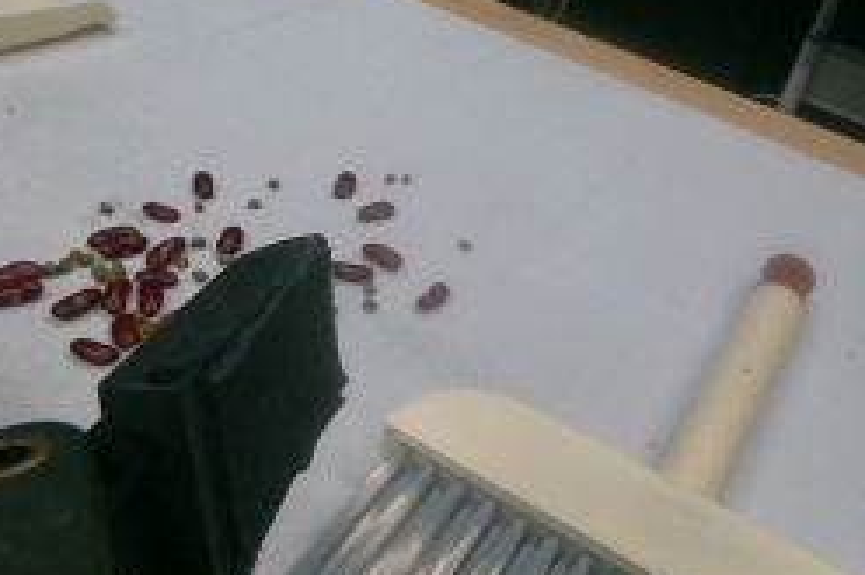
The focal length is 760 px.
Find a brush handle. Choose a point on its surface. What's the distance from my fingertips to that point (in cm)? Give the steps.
Where the fingertips would meet: pixel (606, 301), depth ≈ 11.2 cm
Brush handle: pixel (699, 461), depth ≈ 24.2 cm
Ahead = object depth − fingertip depth = 24.2 − 11.2 = 13.0 cm
Right of the fingertips ≈ 4.0 cm
Down from the fingertips ≈ 5.9 cm
Straight-line distance = √(ahead² + right² + down²) = √(13.0² + 4.0² + 5.9²) = 14.8 cm
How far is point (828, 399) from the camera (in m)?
0.285
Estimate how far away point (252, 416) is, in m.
0.074
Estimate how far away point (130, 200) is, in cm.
29.8
